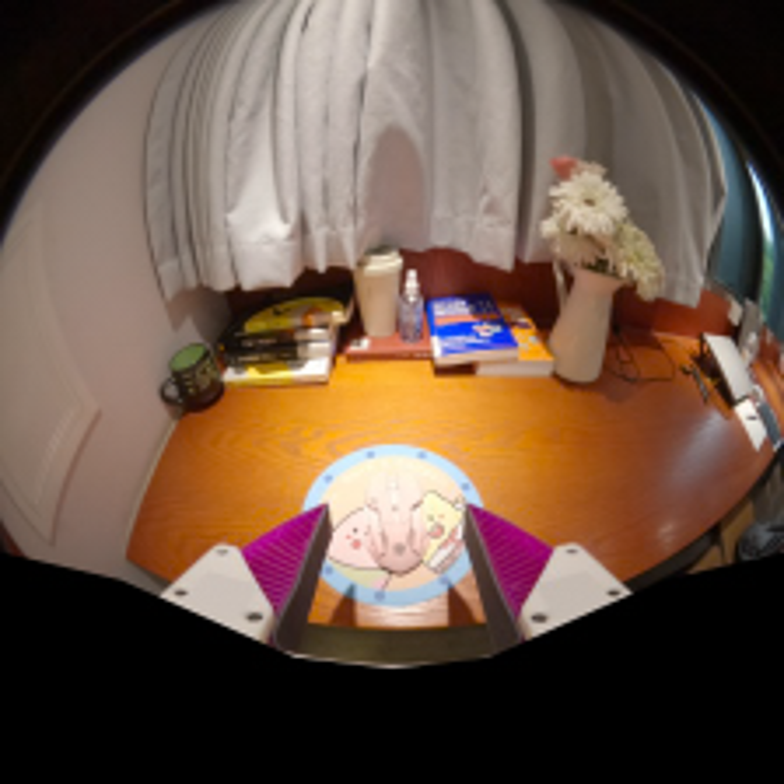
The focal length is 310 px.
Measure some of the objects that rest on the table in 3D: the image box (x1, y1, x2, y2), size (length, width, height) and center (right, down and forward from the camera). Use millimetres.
- round cartoon placemat: [304, 444, 483, 606]; [210, 206, 46]; [-7, 133, 327] mm

